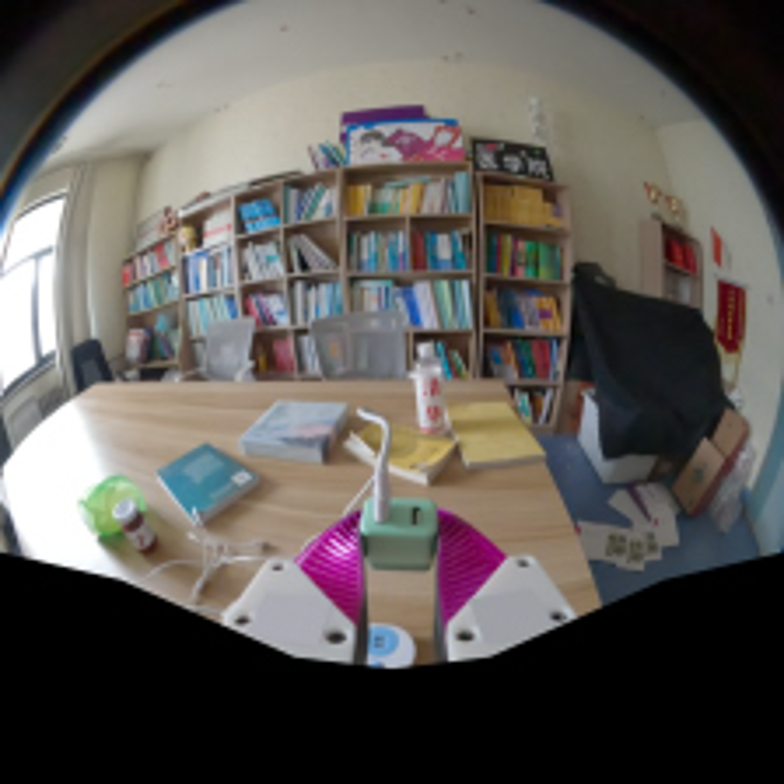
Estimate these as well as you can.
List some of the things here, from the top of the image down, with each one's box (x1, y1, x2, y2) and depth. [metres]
- wooden bookshelf: [343, 161, 476, 378], 1.926 m
- wooden bookshelf: [476, 172, 574, 434], 1.513 m
- gray mesh chair: [312, 312, 406, 378], 1.480 m
- gray mesh chair: [182, 318, 256, 382], 1.932 m
- white plastic bottle: [410, 343, 448, 434], 0.628 m
- cardboard box: [578, 388, 654, 483], 1.267 m
- light blue book: [242, 399, 346, 462], 0.669 m
- yellow book: [448, 402, 546, 469], 0.656 m
- yellow book: [343, 424, 455, 483], 0.591 m
- teal book: [158, 444, 259, 525], 0.521 m
- white cable: [140, 532, 270, 609], 0.374 m

